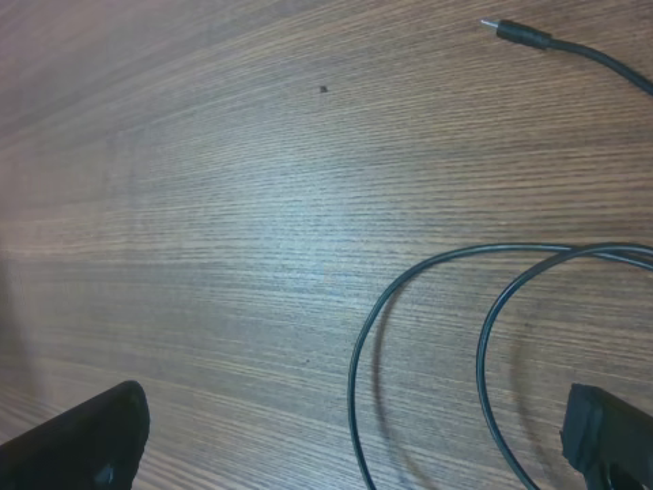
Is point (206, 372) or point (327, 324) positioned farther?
point (206, 372)

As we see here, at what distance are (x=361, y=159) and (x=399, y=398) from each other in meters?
0.121

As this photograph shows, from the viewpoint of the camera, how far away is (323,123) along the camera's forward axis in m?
0.250

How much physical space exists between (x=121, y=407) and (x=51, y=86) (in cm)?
46.5

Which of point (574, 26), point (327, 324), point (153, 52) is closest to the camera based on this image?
point (574, 26)

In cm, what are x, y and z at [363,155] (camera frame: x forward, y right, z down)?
(23.1, 2.0, -4.7)

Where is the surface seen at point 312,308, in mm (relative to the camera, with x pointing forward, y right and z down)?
(240, -7, 34)

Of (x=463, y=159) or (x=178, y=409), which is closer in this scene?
(x=463, y=159)

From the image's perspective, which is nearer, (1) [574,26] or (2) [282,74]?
(1) [574,26]

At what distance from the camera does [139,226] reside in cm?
33.8

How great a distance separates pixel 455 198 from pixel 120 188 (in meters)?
0.272

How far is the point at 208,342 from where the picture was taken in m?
0.282

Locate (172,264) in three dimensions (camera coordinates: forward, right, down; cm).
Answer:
(31.2, -10.5, 1.3)

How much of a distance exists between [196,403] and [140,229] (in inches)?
5.33

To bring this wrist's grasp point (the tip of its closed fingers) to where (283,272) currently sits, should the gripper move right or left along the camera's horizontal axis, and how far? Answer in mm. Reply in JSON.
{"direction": "left", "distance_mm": 31}

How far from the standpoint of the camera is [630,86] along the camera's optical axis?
163mm

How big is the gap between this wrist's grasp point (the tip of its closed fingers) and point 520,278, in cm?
11.3

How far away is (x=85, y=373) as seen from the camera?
14.07 inches

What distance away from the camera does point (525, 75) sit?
0.614 ft

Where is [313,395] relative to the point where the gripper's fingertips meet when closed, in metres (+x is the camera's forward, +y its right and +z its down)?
(0.138, -0.014, 0.044)

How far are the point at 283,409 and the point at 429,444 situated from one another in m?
0.085

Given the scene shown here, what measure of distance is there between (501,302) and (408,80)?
11.9 cm

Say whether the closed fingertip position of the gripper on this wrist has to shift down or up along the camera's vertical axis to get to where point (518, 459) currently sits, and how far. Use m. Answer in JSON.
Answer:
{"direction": "down", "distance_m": 0.052}

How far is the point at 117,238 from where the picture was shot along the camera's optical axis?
0.353 metres

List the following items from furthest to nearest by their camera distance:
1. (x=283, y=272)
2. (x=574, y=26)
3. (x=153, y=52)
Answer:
1. (x=153, y=52)
2. (x=283, y=272)
3. (x=574, y=26)

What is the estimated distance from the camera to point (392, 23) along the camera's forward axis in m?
0.230

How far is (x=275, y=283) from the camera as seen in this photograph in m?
0.256
